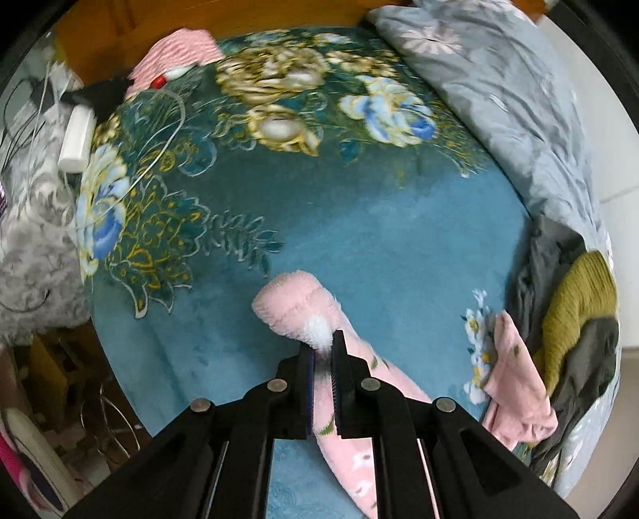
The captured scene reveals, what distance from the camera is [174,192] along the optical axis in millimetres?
289

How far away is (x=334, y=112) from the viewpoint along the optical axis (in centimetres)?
37.2

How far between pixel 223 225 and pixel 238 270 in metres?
0.063

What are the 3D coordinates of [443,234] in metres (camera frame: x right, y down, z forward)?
(0.202, -0.055, 0.355)

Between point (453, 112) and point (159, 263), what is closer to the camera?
point (159, 263)

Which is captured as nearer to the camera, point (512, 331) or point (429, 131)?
point (512, 331)

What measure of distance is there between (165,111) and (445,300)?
552mm

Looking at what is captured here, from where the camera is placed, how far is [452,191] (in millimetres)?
379

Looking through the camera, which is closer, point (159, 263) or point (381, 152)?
point (159, 263)

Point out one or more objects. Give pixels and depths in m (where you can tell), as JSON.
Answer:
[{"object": "pink fleece garment", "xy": [354, 459]}, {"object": "grey quilt", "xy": [499, 92]}, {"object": "blue floral blanket", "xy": [359, 224], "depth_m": 0.337}]

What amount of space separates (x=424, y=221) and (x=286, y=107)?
11.85 inches

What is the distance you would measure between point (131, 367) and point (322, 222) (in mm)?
327

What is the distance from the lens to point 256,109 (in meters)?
0.341

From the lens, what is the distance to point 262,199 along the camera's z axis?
31.6 cm

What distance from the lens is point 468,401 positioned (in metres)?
0.291

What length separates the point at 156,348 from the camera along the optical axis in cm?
24.6

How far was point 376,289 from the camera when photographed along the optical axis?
31.9cm

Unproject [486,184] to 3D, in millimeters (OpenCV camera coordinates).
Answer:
(342, -171, 391)
